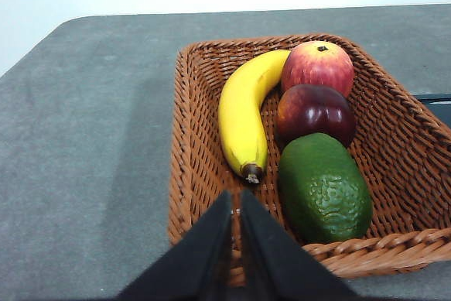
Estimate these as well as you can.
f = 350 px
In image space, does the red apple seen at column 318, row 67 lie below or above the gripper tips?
The red apple seen at column 318, row 67 appears above the gripper tips in the picture.

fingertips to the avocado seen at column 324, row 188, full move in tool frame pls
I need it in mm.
You'd move 51 millimetres right, 43 millimetres down and 76 millimetres forward.

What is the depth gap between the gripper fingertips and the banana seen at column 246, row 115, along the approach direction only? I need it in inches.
Estimated 6.6 inches.

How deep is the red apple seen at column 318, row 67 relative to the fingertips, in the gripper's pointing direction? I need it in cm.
That'd be 21.2 centimetres.

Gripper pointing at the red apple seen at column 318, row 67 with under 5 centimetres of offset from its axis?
no

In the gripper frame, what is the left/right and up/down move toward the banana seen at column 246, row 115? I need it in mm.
The in-plane displacement from the gripper axis to the banana seen at column 246, row 115 amounts to 7 millimetres right and 31 millimetres down.

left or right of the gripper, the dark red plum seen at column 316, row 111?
The dark red plum seen at column 316, row 111? right.

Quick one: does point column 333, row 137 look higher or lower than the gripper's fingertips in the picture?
In the picture, point column 333, row 137 appears higher than the gripper's fingertips.

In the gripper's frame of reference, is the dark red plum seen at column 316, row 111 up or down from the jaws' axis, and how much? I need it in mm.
The gripper should go 22 millimetres down.

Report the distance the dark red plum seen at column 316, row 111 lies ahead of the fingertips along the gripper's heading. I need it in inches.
6.0 inches forward.

